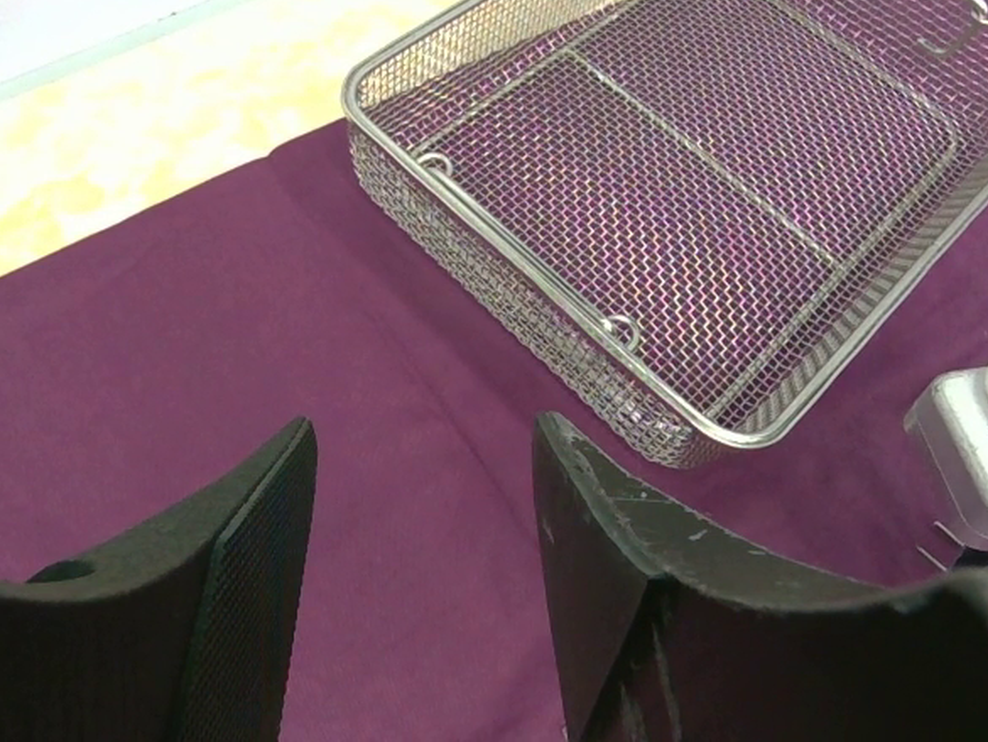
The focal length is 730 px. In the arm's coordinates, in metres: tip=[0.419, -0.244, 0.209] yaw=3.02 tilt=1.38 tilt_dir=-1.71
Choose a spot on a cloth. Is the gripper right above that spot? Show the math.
Cloth: pixel (2, 430)
Going straight down, the gripper lands at: (398, 592)
Error right in the picture ≈ -0.179 m
Error up in the picture ≈ 0.067 m
Picture right, in the arm's axes = (cos(yaw), sin(yaw)) = (cos(3.02), sin(3.02)) = (-0.993, 0.121)
Picture up, in the arm's axes = (-sin(yaw), cos(yaw)) = (-0.121, -0.993)
Move = error right * picture right + error up * picture up = -0.179 * (-0.993, 0.121) + 0.067 * (-0.121, -0.993) = (0.170, -0.088) m
New position = tip + move = (0.419, -0.244) + (0.170, -0.088) = (0.589, -0.332) m
Length of the move = sqrt(0.170^2 + (-0.088)^2) = 0.191 m
Lined up (within 0.02 m)? 0.191 >= 0.02, so no
